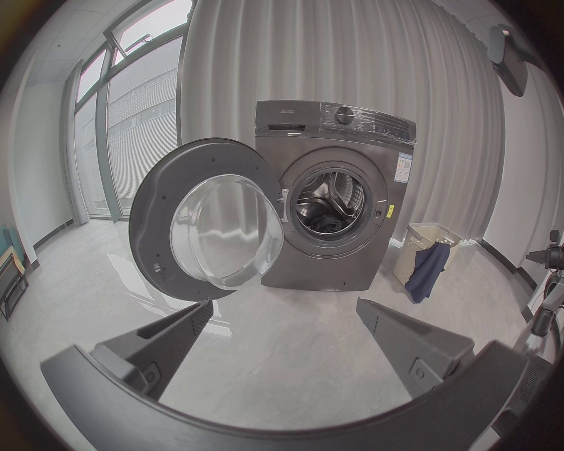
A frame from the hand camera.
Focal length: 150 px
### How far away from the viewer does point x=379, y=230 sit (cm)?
57.2cm from the camera.

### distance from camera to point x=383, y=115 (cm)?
Approximately 38.6cm.

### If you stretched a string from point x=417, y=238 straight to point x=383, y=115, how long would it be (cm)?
I get 64.7cm.

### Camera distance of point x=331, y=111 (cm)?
Depth: 40.5cm.

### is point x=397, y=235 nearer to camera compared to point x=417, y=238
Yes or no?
No.

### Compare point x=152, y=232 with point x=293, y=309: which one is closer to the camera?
point x=152, y=232

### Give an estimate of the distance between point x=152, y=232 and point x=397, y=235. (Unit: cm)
I get 159.4cm.

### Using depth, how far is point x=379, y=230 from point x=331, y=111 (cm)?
Close to 49.0cm.

